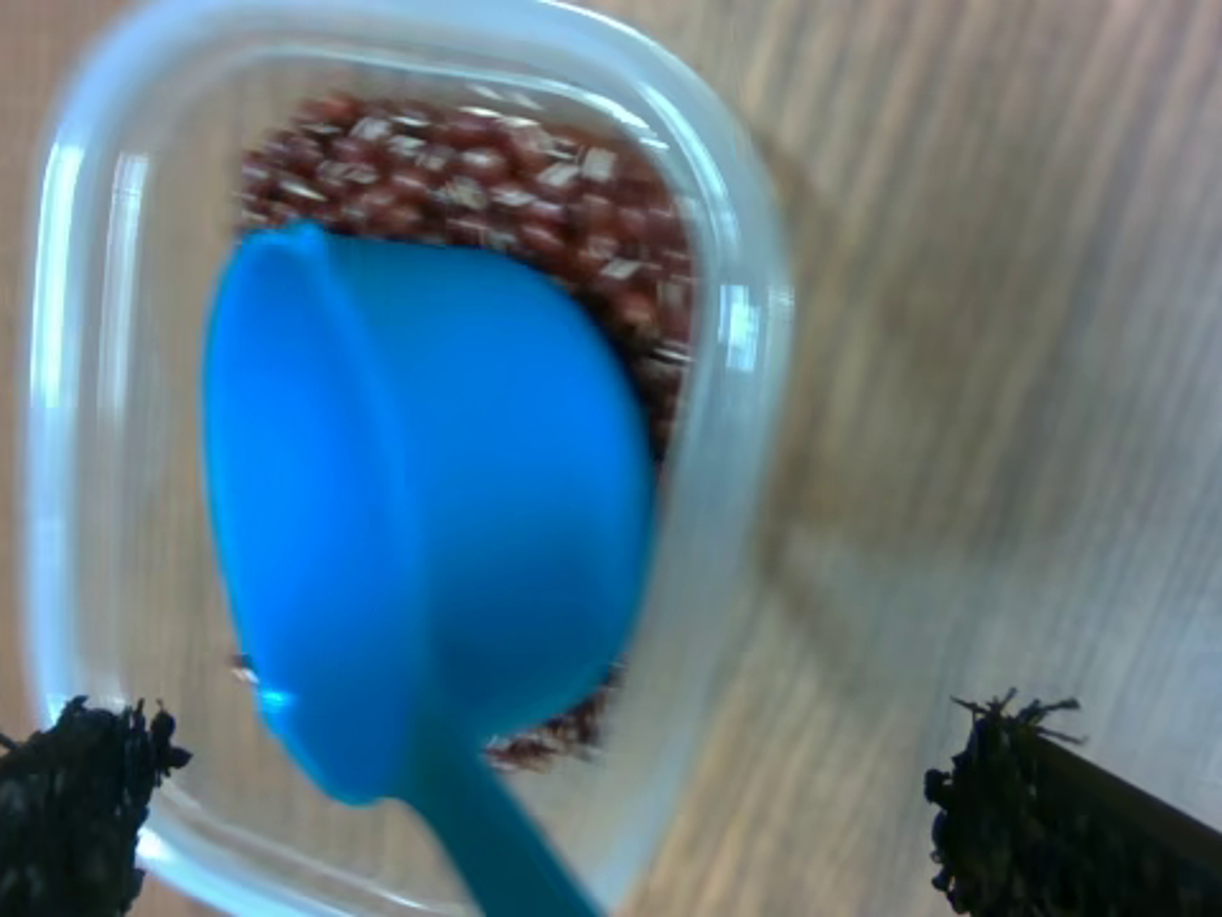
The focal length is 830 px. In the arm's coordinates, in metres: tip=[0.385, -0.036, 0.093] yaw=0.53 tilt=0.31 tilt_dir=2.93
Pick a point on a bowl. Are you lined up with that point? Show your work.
Bowl: at (197, 75)
Going straight down, the gripper lands at: (665, 511)
Offset right in the image ≈ -0.069 m
Offset up in the image ≈ 0.084 m
Image right, in the arm's axes = (cos(yaw), sin(yaw)) = (cos(0.53), sin(0.53)) = (0.863, 0.506)
Image up, in the arm's axes = (-sin(yaw), cos(yaw)) = (-0.506, 0.863)
Move = offset right × image right + offset up × image up = -0.069 × (0.863, 0.506) + 0.084 × (-0.506, 0.863) = (-0.102, 0.038) m
New position = tip + move = (0.385, -0.036) + (-0.102, 0.038) = (0.283, 0.002) m
Distance to move = √((-0.102)² + 0.038²) = 0.109 m
Lined up (within 0.02 m)? 0.109 ≥ 0.02, so no
